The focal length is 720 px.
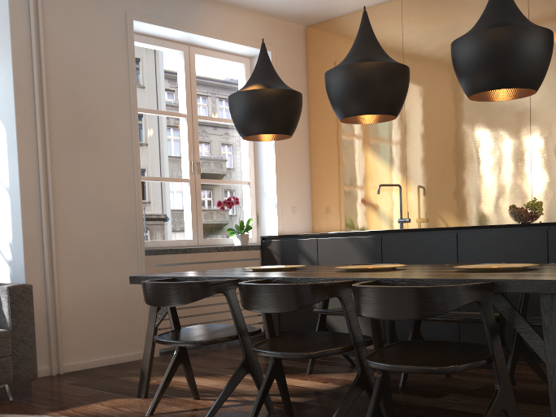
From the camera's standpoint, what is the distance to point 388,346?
2.81 meters

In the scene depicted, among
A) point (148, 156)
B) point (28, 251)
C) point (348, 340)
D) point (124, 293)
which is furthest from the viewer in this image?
point (148, 156)

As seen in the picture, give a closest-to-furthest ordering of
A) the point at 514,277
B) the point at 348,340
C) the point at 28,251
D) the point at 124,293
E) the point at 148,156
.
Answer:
the point at 514,277 < the point at 348,340 < the point at 28,251 < the point at 124,293 < the point at 148,156

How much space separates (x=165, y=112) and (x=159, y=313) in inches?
95.5

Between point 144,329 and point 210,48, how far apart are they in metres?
2.48

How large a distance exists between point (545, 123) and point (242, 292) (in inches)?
125

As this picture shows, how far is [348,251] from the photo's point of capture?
5.53m

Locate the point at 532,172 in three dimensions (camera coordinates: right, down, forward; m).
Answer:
(1.84, -0.25, 5.26)

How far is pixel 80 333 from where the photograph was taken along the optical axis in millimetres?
4924

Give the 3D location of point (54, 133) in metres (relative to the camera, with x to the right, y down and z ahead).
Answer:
(-1.50, -0.50, 4.91)

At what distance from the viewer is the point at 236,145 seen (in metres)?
62.7

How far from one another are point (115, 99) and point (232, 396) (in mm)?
2474

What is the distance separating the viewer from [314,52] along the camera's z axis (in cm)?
672

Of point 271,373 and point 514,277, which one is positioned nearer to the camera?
point 514,277

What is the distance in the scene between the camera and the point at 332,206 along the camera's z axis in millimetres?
6555

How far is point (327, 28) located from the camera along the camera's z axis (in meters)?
6.62

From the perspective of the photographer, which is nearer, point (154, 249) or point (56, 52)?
point (56, 52)

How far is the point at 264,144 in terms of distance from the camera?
650cm

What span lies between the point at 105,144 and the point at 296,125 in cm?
177

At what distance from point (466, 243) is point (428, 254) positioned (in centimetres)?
30

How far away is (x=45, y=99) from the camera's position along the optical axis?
484 centimetres

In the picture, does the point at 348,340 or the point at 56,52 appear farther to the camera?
the point at 56,52

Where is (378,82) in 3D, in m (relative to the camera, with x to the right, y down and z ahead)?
(0.46, -0.57, 3.37)
